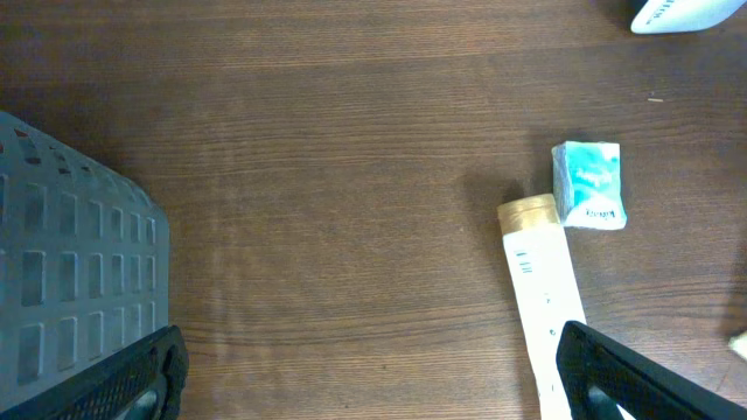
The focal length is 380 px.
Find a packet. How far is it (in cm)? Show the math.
Location: (590, 184)
Opposite edges: (587, 143), (590, 228)
Size in the image = sqrt((590 - 587)^2 + (228 - 143)^2) = 85 px
Real size ≈ 7.5 cm
Distance from the camera = focal length * real size / size in the image = 380 * 7.5 / 85 = 33.5 cm
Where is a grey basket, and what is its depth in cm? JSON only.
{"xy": [58, 280], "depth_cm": 19.8}
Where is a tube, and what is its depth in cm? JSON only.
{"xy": [543, 305], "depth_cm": 30.3}
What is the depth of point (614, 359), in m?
0.076
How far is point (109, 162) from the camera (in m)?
0.373
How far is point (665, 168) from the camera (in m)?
0.356
